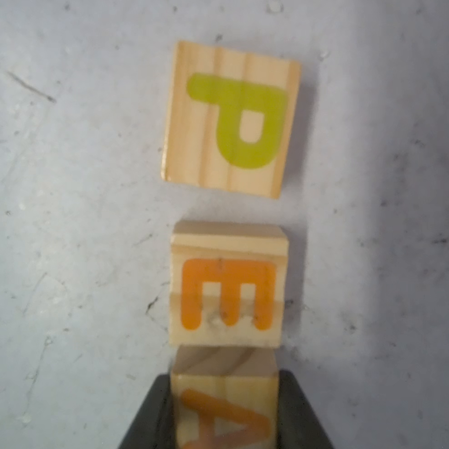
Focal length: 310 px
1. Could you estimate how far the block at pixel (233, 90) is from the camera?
Roughly 7.0 centimetres.
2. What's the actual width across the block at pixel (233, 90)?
Roughly 2.9 centimetres.
